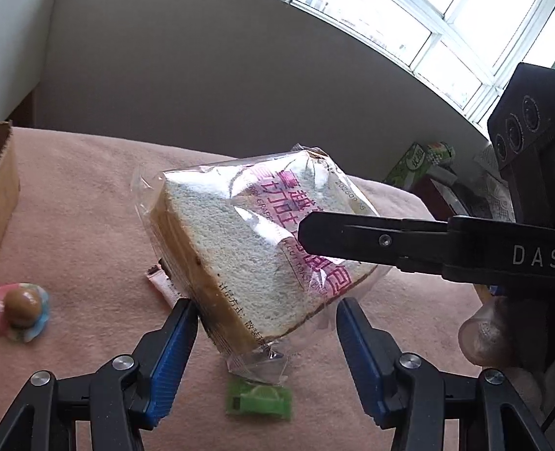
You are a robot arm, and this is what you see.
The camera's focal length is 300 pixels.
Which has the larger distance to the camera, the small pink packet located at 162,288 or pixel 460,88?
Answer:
Pixel 460,88
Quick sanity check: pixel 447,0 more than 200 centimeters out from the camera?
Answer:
No
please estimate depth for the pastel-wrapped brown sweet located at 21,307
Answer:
12 centimeters
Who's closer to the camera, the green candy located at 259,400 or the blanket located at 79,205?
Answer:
The green candy
